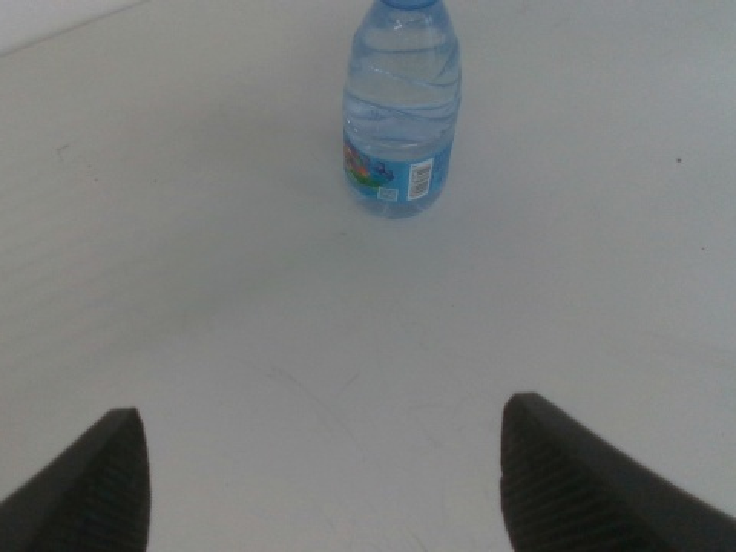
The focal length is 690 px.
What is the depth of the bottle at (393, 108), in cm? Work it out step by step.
True size ≈ 6.1 cm
Opposite edges: (342, 108), (459, 108)
Size in the image = 459 − 342 = 117 px
Depth = focal length × true size / size in the image = 690 × 6.1 / 117 = 36.0 cm
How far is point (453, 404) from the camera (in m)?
0.367
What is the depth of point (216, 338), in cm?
40.1
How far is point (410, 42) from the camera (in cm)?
32.1
